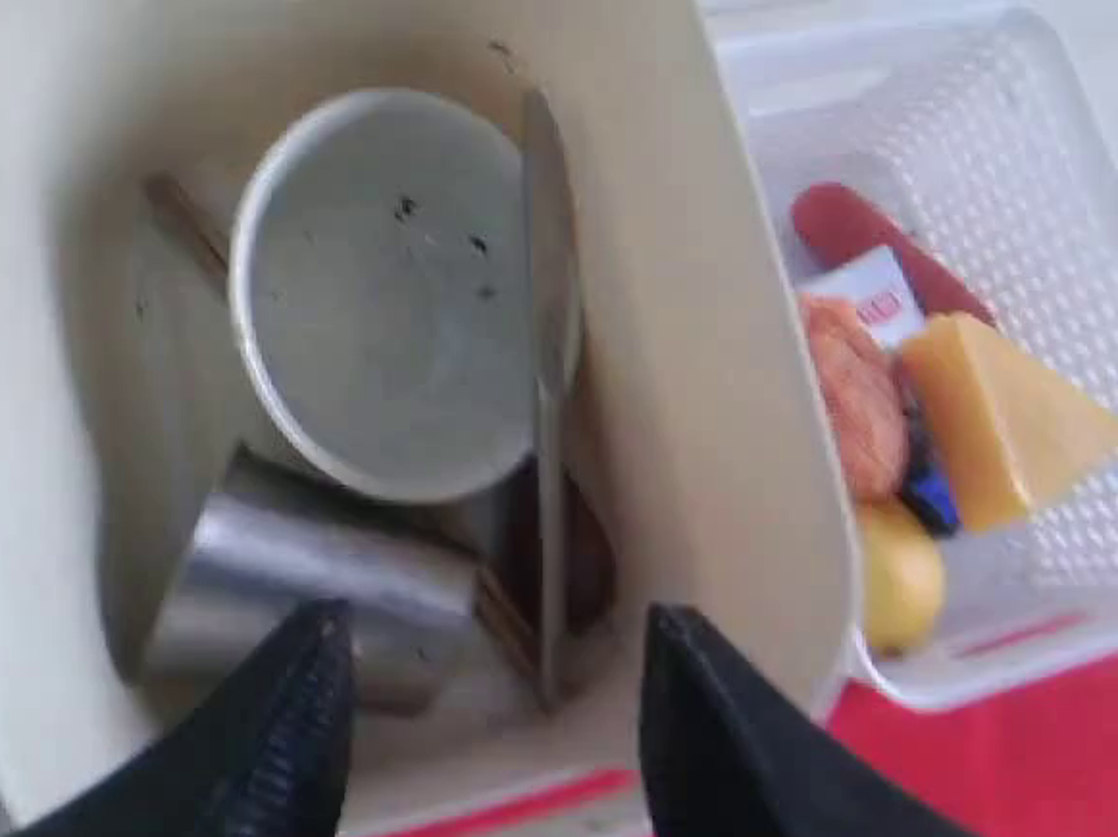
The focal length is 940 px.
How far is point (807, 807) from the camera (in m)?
0.075
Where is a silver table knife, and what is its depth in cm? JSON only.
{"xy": [547, 183], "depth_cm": 31.3}
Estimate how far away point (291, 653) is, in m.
0.099
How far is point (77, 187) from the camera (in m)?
0.294
